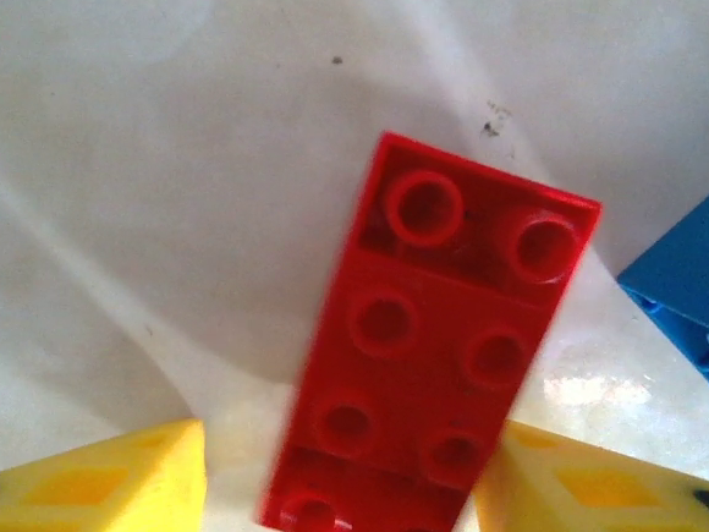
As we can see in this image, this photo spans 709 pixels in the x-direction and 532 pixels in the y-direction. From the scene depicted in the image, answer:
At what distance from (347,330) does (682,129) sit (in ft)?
0.216

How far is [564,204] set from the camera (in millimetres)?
65

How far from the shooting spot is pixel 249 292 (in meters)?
0.086

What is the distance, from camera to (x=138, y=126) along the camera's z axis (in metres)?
0.078

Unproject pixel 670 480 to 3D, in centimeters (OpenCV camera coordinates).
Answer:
(4.4, 3.0, 6.9)

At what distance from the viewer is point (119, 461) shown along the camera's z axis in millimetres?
71

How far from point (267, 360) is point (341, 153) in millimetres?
40

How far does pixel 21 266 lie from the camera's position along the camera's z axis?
83 mm

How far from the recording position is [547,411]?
93mm

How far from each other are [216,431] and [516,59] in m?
0.085

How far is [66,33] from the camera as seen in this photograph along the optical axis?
2.94 inches

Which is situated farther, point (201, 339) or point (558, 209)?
point (201, 339)

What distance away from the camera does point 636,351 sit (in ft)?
0.298

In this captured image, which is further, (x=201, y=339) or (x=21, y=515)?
(x=201, y=339)

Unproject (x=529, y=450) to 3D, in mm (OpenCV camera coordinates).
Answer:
(28, 29, 77)

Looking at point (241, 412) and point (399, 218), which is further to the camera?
point (241, 412)

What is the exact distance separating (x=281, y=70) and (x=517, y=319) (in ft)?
0.173

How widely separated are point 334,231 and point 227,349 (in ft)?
0.097

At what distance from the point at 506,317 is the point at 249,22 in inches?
2.35

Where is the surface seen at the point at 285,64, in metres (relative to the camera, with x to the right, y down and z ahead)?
(-0.011, -0.033, 0.077)

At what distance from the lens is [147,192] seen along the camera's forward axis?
0.266 ft
